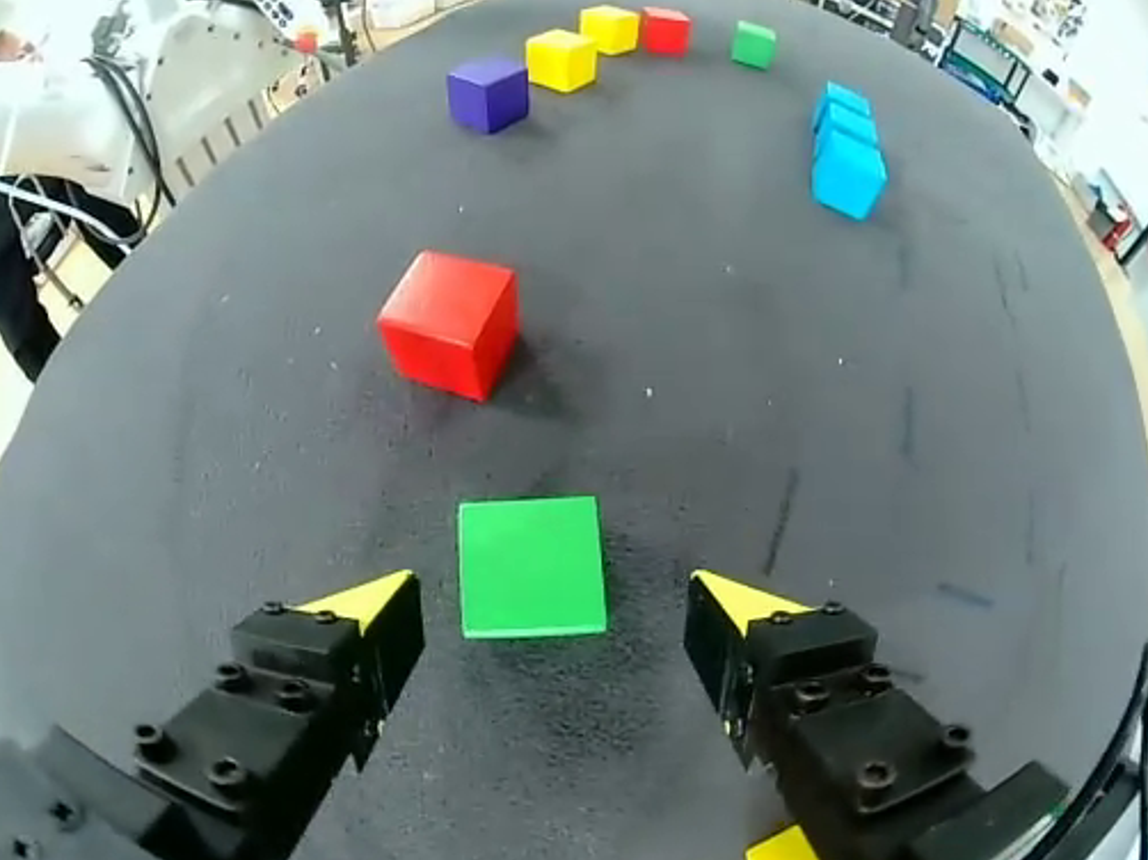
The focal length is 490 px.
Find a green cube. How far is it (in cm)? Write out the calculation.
Position in the image: (527, 550)
Endpoints: (460, 571), (599, 565)
Apparent size = √((599 − 460)² + (571 − 565)²) = 139 px
True size ≈ 2.9 cm
Depth = focal length × true size / apparent size = 490 × 2.9 / 139 = 10.2 cm
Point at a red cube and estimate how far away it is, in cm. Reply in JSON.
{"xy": [451, 319], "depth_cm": 12.4}
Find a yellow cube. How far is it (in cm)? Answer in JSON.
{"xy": [559, 56], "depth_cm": 21.8}
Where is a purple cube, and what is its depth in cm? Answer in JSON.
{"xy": [488, 90], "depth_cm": 19.2}
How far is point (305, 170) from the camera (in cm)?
20.6
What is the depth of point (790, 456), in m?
0.142
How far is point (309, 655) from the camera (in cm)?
6.0
